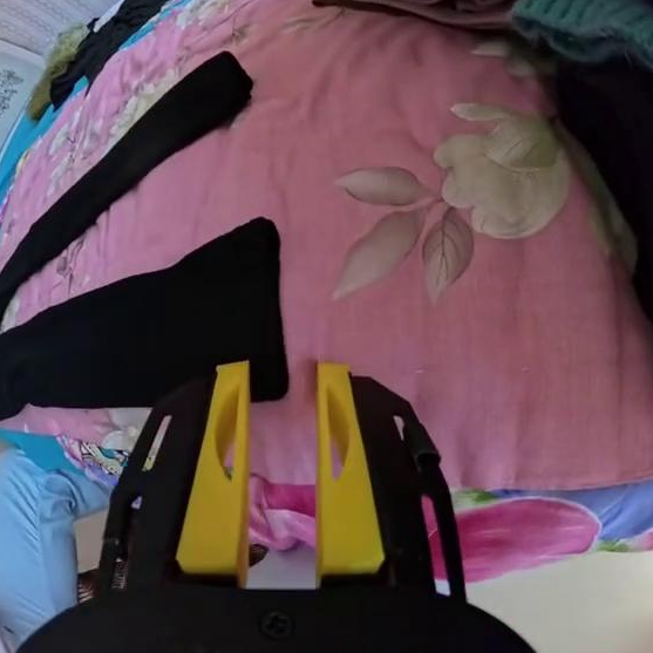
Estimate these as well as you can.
Operator: Estimate depth: the point at (285, 174). (in inches) Number only.
Robot: 8.5
Operator: Estimate depth: the point at (235, 528). (in inches) Number only.
Robot: 2.3
Operator: Estimate depth: the point at (110, 131). (in inches) Number only.
Robot: 16.0
Operator: Estimate depth: the point at (55, 583). (in inches) Number only.
Robot: 10.9
Operator: Estimate depth: the point at (58, 388). (in inches) Number only.
Robot: 10.8
Operator: Estimate depth: the point at (160, 375). (in inches) Number only.
Robot: 8.7
Operator: How far from the camera would you say the point at (236, 147) is? (in inches) Number only.
Robot: 9.5
